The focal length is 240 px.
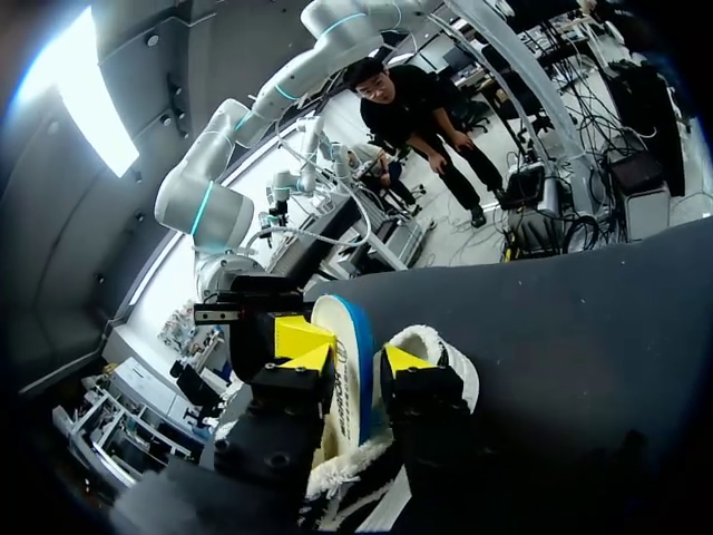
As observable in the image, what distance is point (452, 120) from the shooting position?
1.177 metres

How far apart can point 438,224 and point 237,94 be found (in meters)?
3.976

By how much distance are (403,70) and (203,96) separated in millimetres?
2690

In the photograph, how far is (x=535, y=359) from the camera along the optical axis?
0.359ft

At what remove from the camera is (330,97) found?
14.580 feet

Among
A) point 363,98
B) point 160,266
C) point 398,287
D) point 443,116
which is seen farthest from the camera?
point 160,266

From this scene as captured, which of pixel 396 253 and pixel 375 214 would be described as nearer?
pixel 396 253

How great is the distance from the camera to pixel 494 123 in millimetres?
2421

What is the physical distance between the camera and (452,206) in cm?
195.9

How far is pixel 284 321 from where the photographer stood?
0.441 ft

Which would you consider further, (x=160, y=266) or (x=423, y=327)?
(x=160, y=266)

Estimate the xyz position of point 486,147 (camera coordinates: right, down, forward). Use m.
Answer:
(1.484, -1.332, 2.216)

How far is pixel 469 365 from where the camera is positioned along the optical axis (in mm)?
139

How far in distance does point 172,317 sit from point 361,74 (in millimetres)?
4883

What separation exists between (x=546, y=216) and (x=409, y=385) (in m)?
0.966

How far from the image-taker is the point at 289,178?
50.70 inches

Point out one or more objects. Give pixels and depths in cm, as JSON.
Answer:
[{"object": "insole", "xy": [350, 318], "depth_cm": 11.1}]

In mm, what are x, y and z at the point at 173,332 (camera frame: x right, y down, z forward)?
(-3616, 1379, 3382)
